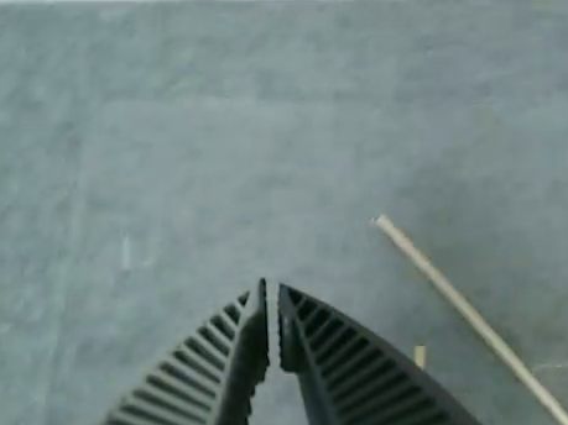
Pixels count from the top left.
Question: At what distance from the camera does the chopstick at column 488, row 337 appear, in cm?
Answer: 34.4 centimeters

Question: distance the point at column 29, row 5 and the chopstick at column 488, row 337
Give it in cm.
Answer: 43.8 centimeters

Question: Can you measure the point at column 258, row 255 to the point at column 542, row 311, in cm?
Answer: 18.6 centimeters

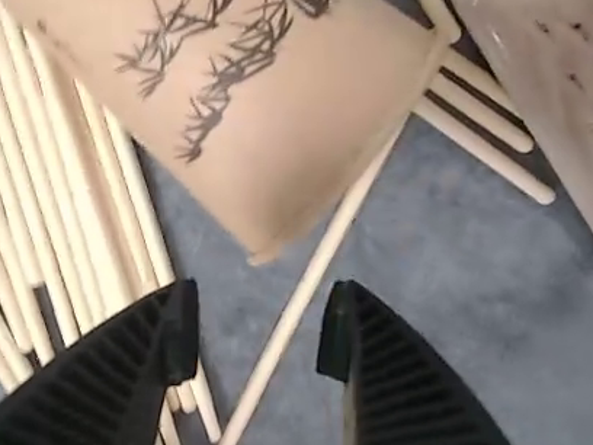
Question: At what distance from the camera does the single chopstick at column 307, row 288 appear, in cm?
Answer: 22.1 centimeters

Question: distance the point at column 529, row 66 and the single chopstick at column 307, row 288
Give it in cm.
Answer: 9.7 centimeters

Question: Can you measure the point at column 510, row 432 to the point at column 121, row 199, in cm?
Answer: 16.4 centimeters

